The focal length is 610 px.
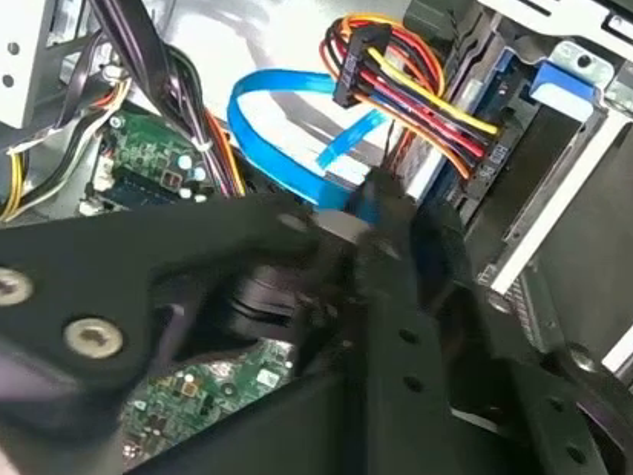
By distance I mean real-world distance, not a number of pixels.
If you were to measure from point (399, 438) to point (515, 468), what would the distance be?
2.4 cm

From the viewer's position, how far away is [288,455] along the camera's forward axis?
7.3 centimetres

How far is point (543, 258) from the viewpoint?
1.075 ft

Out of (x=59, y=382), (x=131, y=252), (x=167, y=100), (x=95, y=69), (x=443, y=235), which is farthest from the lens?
(x=95, y=69)

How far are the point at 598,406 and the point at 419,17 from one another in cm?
9.8

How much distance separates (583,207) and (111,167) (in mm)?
258

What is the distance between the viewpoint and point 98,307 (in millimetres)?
76

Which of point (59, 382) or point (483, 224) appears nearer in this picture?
point (59, 382)

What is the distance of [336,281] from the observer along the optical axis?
0.381 feet

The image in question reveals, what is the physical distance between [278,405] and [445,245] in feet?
0.22

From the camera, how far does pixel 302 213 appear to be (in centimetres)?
11.8

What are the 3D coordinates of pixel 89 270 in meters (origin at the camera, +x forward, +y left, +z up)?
(0.081, 0.029, -0.004)

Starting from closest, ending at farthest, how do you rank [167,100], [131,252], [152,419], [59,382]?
1. [59,382]
2. [131,252]
3. [167,100]
4. [152,419]

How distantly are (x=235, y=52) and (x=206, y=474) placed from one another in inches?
11.65

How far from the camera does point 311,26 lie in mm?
318

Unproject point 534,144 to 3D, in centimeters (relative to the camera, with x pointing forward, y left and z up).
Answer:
(17.2, -6.3, 2.7)

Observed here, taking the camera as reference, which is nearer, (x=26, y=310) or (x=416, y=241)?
(x=26, y=310)

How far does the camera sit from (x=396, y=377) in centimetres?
8.1

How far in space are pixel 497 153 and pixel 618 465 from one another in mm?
93

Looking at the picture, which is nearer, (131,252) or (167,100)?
(131,252)

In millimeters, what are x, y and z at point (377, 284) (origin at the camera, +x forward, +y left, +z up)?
(106, -11, -8)

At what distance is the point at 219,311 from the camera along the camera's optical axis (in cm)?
10.8

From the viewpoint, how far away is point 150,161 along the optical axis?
1.149 feet
